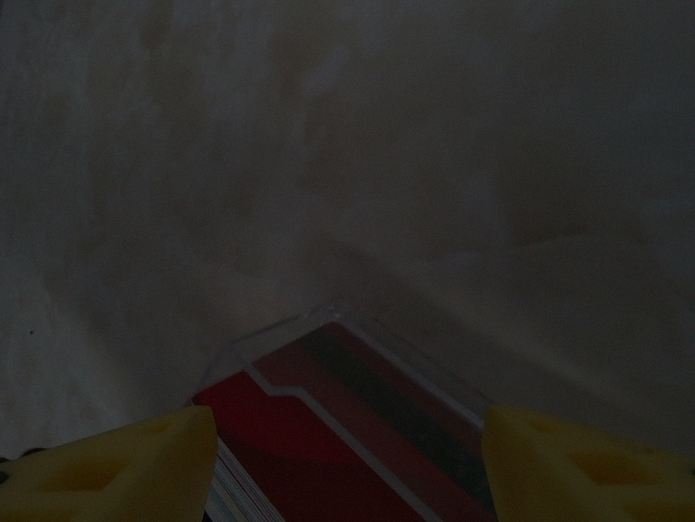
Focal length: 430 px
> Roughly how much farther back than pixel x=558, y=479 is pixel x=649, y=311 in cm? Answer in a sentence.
The camera's distance to pixel x=649, y=311 is greater than its distance to pixel x=558, y=479 by 4.2 cm.
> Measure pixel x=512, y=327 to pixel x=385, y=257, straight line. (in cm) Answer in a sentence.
Pixel x=385, y=257 lies at a distance from pixel x=512, y=327 of about 4.8 cm.
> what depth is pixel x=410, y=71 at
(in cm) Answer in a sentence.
The camera sees pixel x=410, y=71 at a depth of 15.1 cm.
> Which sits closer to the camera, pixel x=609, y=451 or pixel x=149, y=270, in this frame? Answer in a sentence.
Between pixel x=609, y=451 and pixel x=149, y=270, the one that comes first in depth is pixel x=609, y=451.
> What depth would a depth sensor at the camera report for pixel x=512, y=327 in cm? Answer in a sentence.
Pixel x=512, y=327 sits 12.3 cm from the camera.
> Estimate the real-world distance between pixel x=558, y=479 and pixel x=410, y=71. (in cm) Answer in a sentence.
From pixel x=558, y=479 to pixel x=410, y=71 it is 13.4 cm.
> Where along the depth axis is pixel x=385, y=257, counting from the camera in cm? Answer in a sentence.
The distance from the camera to pixel x=385, y=257 comes out to 15.0 cm.
